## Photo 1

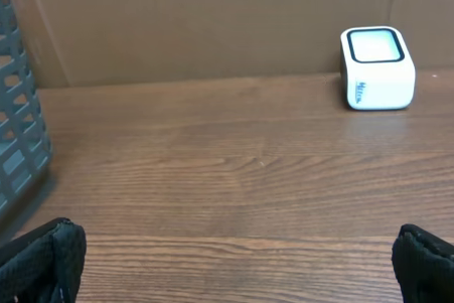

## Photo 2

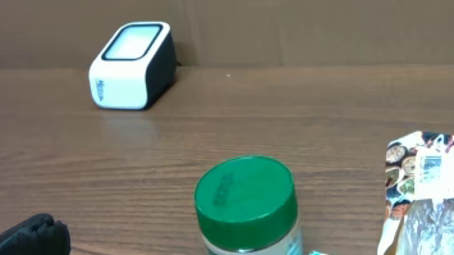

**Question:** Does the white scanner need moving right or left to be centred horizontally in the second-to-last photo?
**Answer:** Left.

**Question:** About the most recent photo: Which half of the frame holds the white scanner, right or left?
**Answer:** Left.

